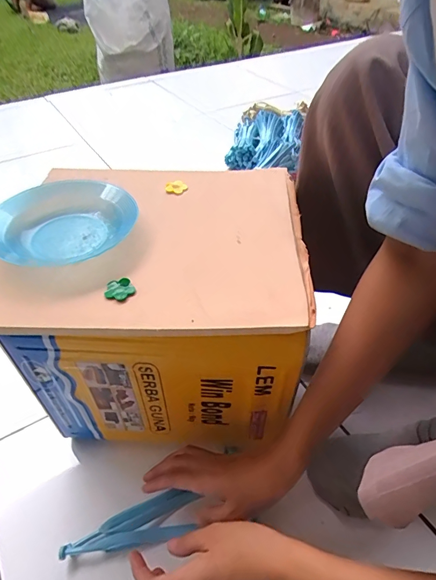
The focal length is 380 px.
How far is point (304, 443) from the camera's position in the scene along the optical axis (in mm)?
329

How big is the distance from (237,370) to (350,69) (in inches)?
10.98

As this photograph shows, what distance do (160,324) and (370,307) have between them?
0.180 metres

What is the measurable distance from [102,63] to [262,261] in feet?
4.954

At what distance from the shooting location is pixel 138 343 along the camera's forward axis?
0.302 metres

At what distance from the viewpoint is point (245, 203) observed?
0.396 m

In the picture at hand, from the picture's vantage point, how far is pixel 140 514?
399 millimetres

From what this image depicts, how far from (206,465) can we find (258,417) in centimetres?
6.7

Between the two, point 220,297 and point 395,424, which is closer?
point 220,297

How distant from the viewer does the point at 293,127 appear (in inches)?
37.78

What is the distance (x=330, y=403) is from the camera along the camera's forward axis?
0.328 m

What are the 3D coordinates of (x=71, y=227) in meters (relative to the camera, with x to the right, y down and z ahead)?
(-0.138, -0.059, 0.354)

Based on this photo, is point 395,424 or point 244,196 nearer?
point 244,196

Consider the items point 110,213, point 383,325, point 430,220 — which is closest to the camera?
point 430,220

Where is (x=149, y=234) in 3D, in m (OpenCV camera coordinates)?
(-0.061, -0.049, 0.333)

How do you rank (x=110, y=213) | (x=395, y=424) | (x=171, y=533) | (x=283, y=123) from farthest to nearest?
(x=283, y=123) → (x=395, y=424) → (x=171, y=533) → (x=110, y=213)

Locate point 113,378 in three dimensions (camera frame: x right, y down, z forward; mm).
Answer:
(-96, 82, 346)

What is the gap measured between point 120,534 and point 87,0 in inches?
63.03

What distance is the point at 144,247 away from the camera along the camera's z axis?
32.7 cm

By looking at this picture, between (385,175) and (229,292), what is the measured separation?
0.148m

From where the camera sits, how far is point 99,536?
0.387 metres

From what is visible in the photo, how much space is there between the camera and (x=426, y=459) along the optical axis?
8.03 inches

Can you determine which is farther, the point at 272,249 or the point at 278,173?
the point at 278,173
